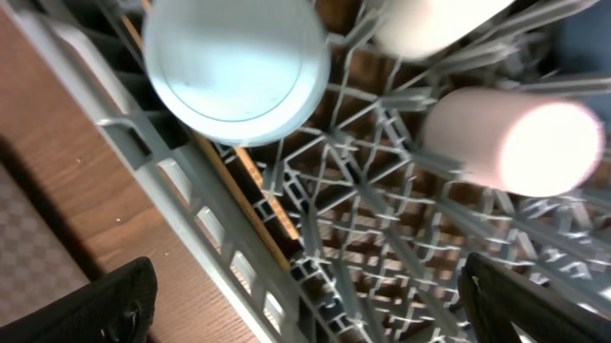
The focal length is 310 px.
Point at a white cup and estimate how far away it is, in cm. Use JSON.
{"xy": [525, 138], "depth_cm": 16.9}
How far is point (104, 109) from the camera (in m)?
0.168
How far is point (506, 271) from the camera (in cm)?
7.9
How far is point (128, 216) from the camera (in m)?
0.281
